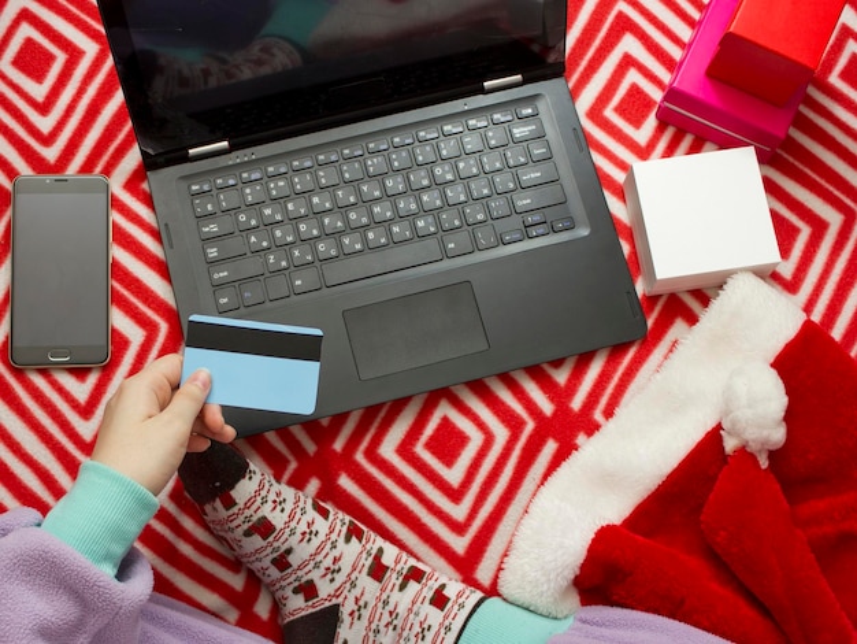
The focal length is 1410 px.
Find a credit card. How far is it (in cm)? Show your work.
Position in the image: (256, 363)
Edges: (185, 343), (318, 380)
Apparent size = √((318 - 185)² + (380 - 343)²) = 138 px
True size ≈ 9.3 cm
Depth = focal length · true size / apparent size = 1410 · 9.3 / 138 = 95.0 cm
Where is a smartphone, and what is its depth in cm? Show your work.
Position in the image: (60, 271)
Edges: (58, 366), (62, 176)
Apparent size = √((62 - 58)² + (366 - 176)²) = 190 px
True size ≈ 14.1 cm
Depth = focal length · true size / apparent size = 1410 · 14.1 / 190 = 104.6 cm
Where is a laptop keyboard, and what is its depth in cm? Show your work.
Position in the image: (378, 206)
Edges: (203, 247), (556, 167)
Apparent size = √((556 - 203)² + (247 - 167)²) = 362 px
True size ≈ 26.5 cm
Depth = focal length · true size / apparent size = 1410 · 26.5 / 362 = 103.2 cm
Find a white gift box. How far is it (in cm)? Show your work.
Position in the image: (700, 219)
Edges: (631, 222), (770, 217)
Apparent size = √((770 - 631)² + (222 - 217)²) = 139 px
True size ≈ 10.3 cm
Depth = focal length · true size / apparent size = 1410 · 10.3 / 139 = 104.5 cm
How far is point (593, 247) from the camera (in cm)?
103.8
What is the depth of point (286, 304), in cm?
101.3
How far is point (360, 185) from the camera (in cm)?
103.0
